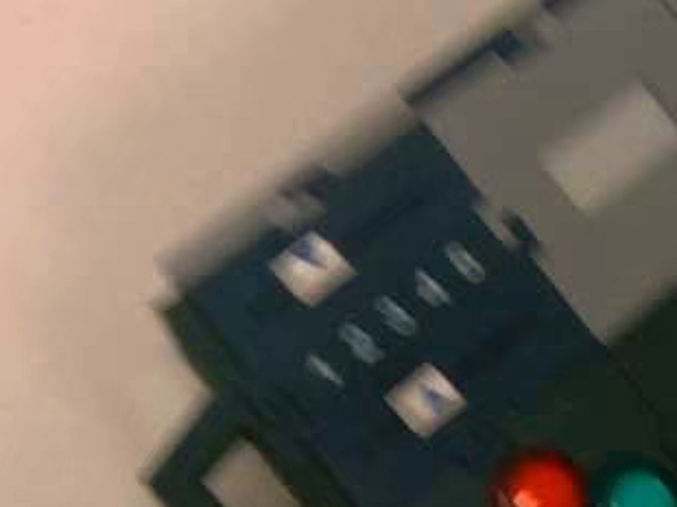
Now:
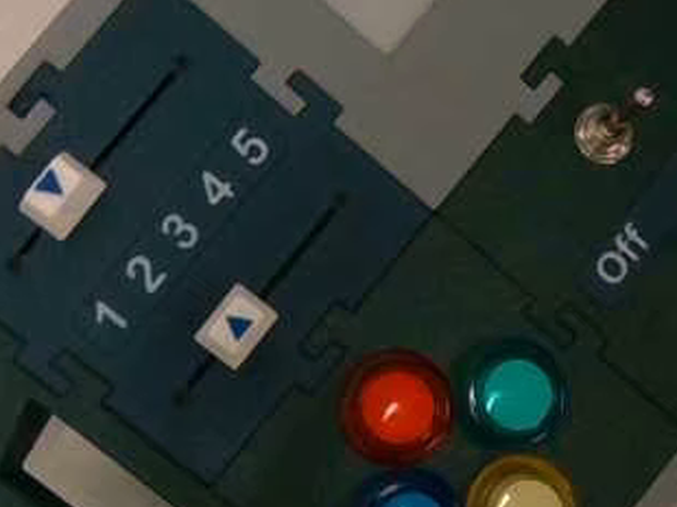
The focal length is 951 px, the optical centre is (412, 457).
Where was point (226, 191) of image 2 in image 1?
[441, 294]
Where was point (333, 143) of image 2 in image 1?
[530, 274]
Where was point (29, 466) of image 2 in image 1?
[199, 489]
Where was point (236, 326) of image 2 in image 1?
[431, 398]
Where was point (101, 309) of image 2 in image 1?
[319, 364]
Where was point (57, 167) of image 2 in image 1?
[320, 246]
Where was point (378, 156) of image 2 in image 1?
[563, 291]
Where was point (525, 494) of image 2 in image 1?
out of view
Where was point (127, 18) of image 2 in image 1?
[390, 148]
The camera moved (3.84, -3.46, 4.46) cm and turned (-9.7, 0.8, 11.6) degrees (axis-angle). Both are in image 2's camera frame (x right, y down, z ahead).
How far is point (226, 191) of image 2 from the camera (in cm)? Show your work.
Match in image 1: (441, 294)
Lens distortion: small
Corrected for the turn = (441, 294) rotated by (9.7, -0.8, -11.6) degrees = (377, 121)
Parallax in x = 377 − 226 = 151 px
Pixels from centre = 377 − 412 = -35 px
Depth = (focal length × move right − pixels from centre × move ahead) / parallax = (951 × 3.84 − (-35) × 4.46) / 151 = (3651.84 − (-156.1)) / 151 = 3807.94 / 151 = 25.2 cm
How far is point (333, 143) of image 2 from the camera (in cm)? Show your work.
Match in image 1: (530, 274)
Lens distortion: small
Corrected for the turn = (530, 274) rotated by (9.7, -0.8, -11.6) degrees = (464, 81)
Parallax in x = 464 − 333 = 131 px
Pixels from centre = 464 − 412 = 52 px
Depth = (focal length × move right − pixels from centre × move ahead) / parallax = (951 × 3.84 − 52 × 4.46) / 131 = (3651.84 − 231.92) / 131 = 3419.92 / 131 = 26.1 cm
